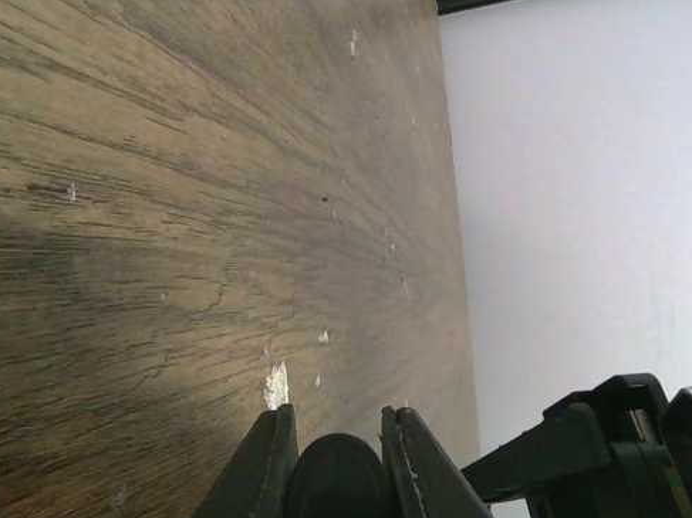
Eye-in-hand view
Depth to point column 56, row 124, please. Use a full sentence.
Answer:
From the lens, point column 56, row 124 is about 3.4 inches away.
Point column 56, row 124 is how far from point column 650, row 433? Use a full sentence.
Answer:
The direct distance between point column 650, row 433 and point column 56, row 124 works out to 7.6 inches.
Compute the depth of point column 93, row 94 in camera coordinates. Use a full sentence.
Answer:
Measured from the camera, point column 93, row 94 is 3.7 inches away.
